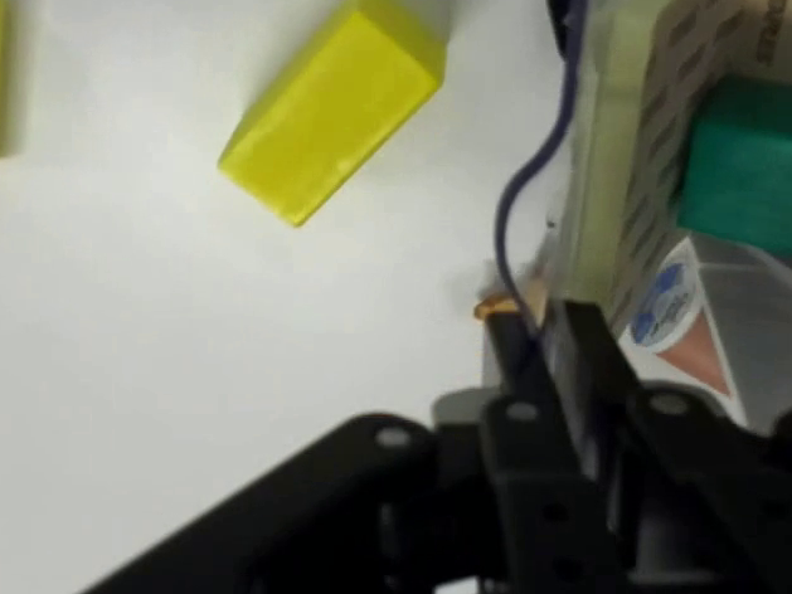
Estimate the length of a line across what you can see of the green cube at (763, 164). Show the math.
Actual size ≈ 3.8 cm
Endpoints: (745, 244), (783, 84)
Size in the image = √((783 - 745)² + (244 - 84)²) = 164 px
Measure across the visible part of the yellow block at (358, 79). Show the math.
Actual size ≈ 6.5 cm
Endpoints: (253, 196), (416, 17)
Size in the image = √((416 - 253)² + (196 - 17)²) = 242 px
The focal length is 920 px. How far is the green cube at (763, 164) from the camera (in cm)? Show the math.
Depth = focal length × actual size / size in the image = 920 × 3.8 / 164 = 21.3 cm
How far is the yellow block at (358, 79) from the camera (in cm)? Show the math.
Depth = focal length × actual size / size in the image = 920 × 6.5 / 242 = 24.7 cm
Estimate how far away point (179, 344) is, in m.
0.330
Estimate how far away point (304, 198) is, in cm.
25.5
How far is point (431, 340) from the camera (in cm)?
31.7
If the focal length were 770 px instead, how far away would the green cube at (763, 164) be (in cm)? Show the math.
Depth = focal length × actual size / size in the image = 770 × 3.8 / 164 = 17.8 cm
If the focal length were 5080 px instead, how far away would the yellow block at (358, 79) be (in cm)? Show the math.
Depth = focal length × actual size / size in the image = 5080 × 6.5 / 242 = 136.4 cm
